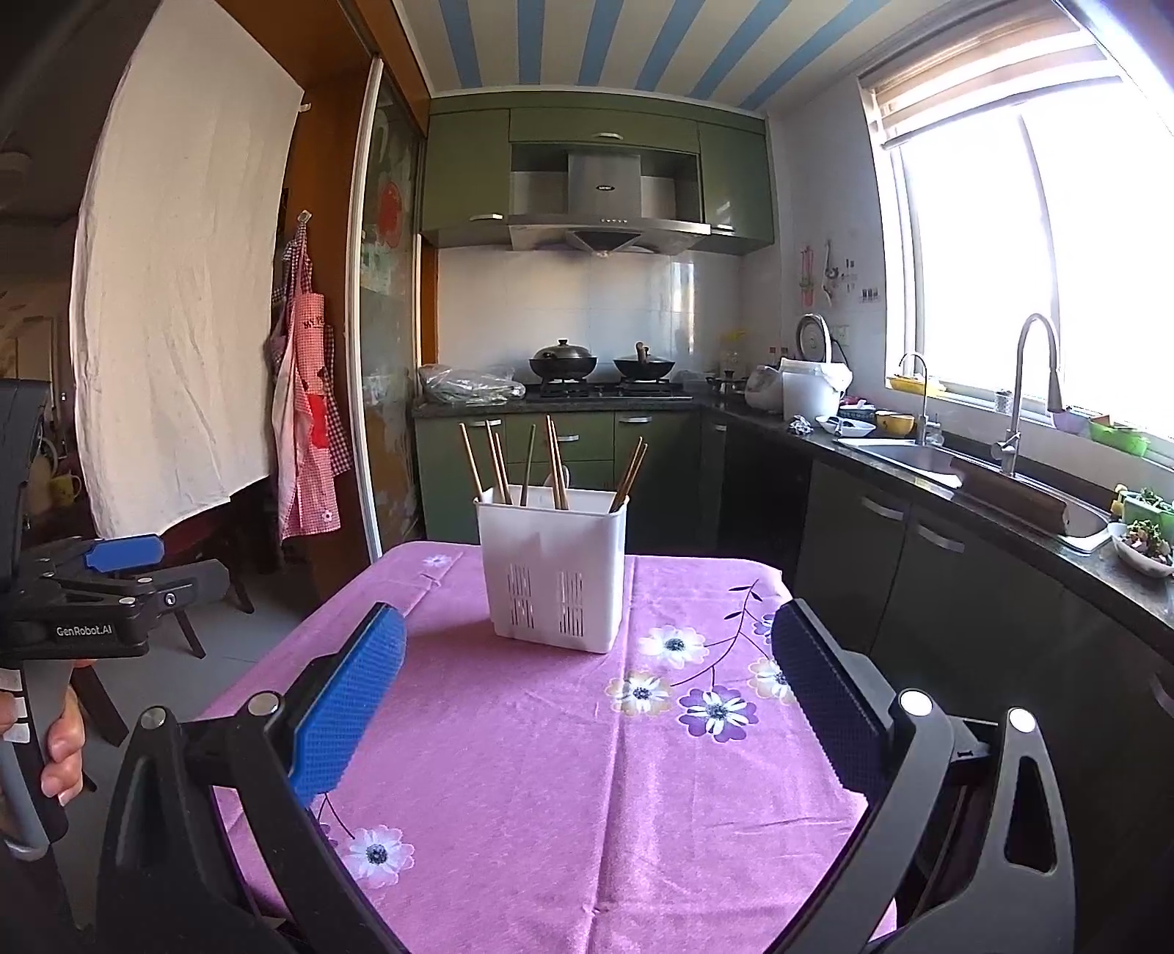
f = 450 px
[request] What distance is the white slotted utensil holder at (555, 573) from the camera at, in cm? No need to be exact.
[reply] It's about 43 centimeters away.
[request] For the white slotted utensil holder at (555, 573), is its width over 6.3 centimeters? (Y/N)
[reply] Y
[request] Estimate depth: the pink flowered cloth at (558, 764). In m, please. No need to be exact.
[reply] It's about 0.31 meters away.
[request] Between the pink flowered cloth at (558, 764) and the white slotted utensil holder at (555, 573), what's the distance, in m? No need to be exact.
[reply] Somewhere around 0.18 meters.
